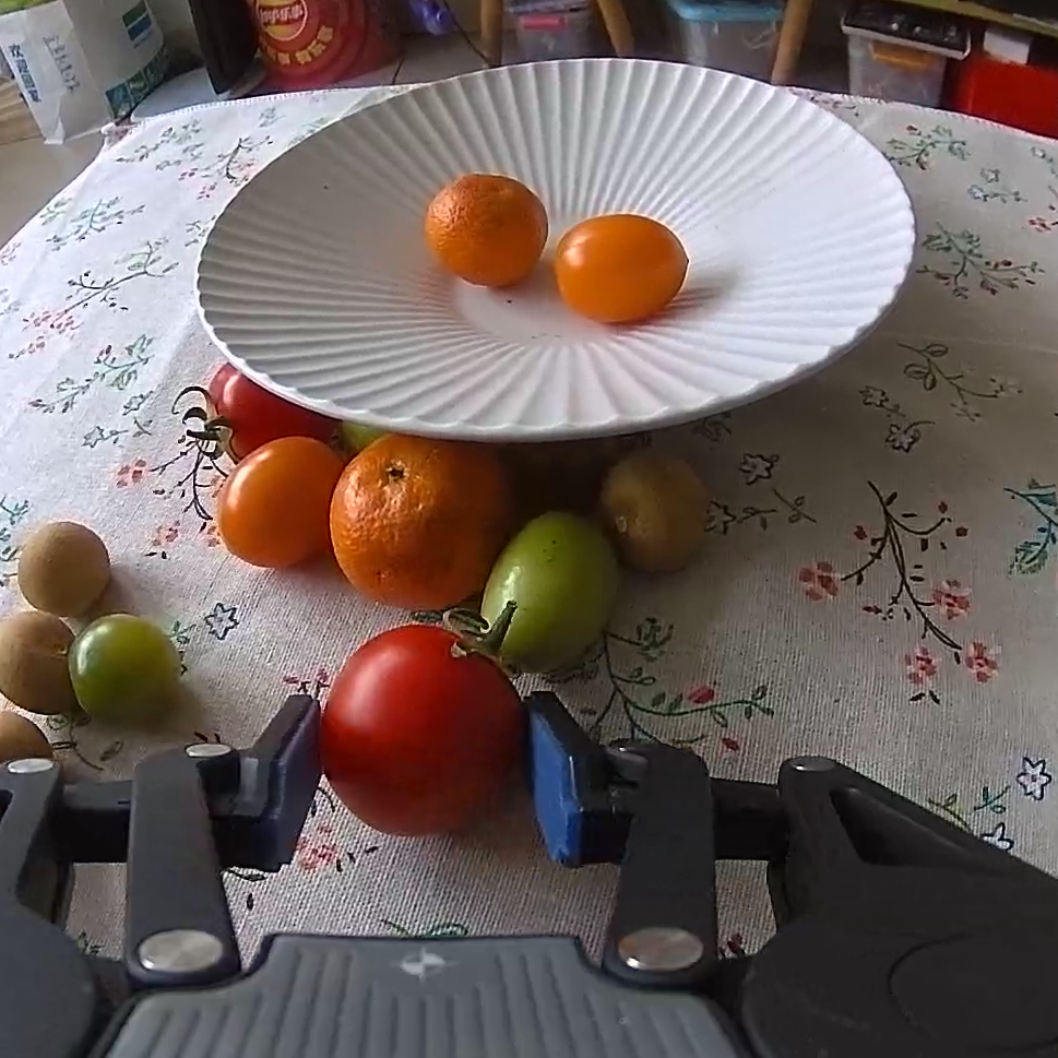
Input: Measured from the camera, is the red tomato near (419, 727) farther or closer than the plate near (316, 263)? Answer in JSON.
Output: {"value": "closer"}
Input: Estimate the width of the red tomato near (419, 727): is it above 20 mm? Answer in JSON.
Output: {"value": true}
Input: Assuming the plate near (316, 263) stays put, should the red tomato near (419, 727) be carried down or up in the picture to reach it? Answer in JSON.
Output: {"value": "up"}
